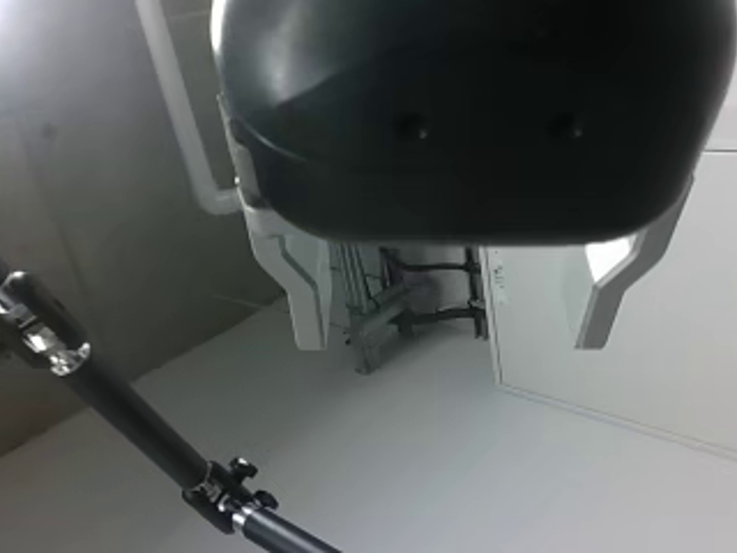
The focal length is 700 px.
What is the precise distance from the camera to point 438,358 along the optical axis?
82.16 inches

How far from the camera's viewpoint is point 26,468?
6.446 feet

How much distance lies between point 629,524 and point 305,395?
3.256 ft

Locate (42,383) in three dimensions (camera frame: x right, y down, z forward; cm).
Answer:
(-98.9, 32.7, 217.3)

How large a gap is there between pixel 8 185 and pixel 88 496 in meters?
0.942

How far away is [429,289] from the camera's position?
2.173 m

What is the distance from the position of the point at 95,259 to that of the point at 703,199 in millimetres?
1828

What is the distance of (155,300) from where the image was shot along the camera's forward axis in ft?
8.177

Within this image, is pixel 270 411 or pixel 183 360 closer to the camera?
pixel 270 411

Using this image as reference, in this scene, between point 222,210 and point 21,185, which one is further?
point 21,185

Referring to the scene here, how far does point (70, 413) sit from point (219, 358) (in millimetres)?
484

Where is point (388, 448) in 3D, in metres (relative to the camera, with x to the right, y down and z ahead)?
(0.049, 0.430, 1.739)

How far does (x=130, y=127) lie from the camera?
2.368 meters

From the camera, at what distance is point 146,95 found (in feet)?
7.858

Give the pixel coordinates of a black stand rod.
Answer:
(51,346)

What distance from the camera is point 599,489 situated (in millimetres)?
1464

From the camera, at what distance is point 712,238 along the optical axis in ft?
4.375

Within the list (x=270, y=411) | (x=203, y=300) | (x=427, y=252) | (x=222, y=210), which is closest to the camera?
(x=222, y=210)
